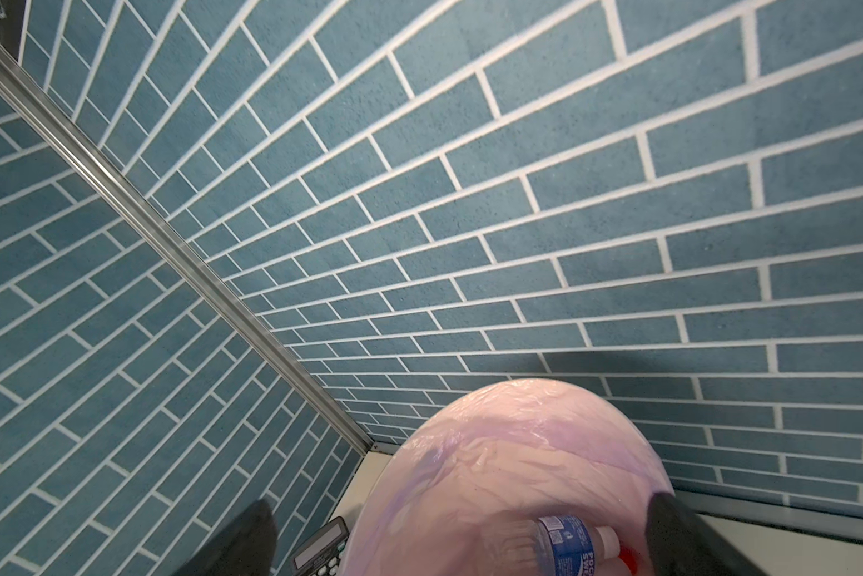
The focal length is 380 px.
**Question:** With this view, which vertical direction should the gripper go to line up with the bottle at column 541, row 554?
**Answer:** down

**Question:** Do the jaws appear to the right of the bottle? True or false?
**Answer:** false

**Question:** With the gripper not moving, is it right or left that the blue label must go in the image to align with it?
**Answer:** left

